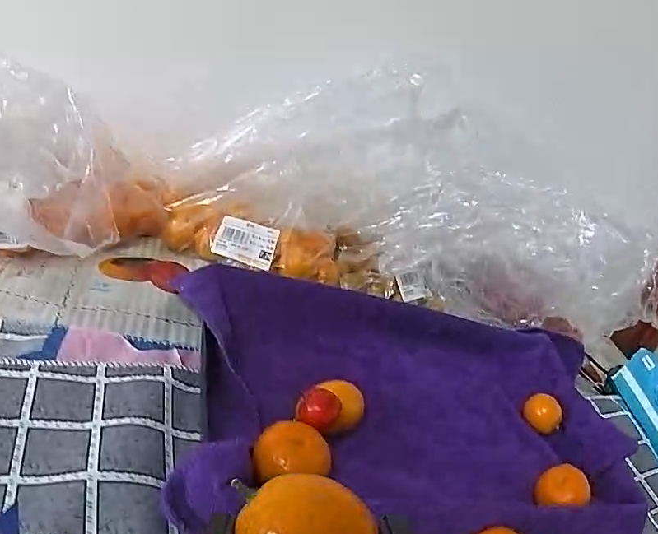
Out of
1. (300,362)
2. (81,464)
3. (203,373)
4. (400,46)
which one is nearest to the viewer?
(81,464)

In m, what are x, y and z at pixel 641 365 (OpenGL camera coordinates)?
(0.343, -0.086, -0.472)

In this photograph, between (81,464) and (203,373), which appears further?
(203,373)

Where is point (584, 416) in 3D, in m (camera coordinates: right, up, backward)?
(0.222, -0.116, -0.383)

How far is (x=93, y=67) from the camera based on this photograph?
429mm

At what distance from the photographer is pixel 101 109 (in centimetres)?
45.1

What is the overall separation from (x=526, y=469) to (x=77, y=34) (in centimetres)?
54.2

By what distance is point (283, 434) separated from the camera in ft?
0.799

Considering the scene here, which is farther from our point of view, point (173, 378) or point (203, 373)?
point (173, 378)

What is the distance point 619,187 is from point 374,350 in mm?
467

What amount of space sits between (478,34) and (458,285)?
277mm

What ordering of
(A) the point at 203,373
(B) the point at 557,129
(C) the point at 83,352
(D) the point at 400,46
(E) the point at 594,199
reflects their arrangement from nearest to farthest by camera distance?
(A) the point at 203,373 → (C) the point at 83,352 → (D) the point at 400,46 → (B) the point at 557,129 → (E) the point at 594,199

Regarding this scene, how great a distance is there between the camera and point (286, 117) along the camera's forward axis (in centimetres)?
43.1

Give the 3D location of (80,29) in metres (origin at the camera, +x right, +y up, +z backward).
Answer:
(-0.226, 0.245, -0.408)

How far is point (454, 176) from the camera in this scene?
0.479 m

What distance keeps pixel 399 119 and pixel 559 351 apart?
0.892 feet

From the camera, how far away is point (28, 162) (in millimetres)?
281

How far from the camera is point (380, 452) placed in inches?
11.73

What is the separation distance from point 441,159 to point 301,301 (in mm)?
231

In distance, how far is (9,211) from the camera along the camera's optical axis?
29.0 cm

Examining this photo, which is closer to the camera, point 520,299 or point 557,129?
point 520,299

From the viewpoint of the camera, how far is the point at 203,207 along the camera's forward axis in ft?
1.449

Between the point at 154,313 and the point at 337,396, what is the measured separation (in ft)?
0.498
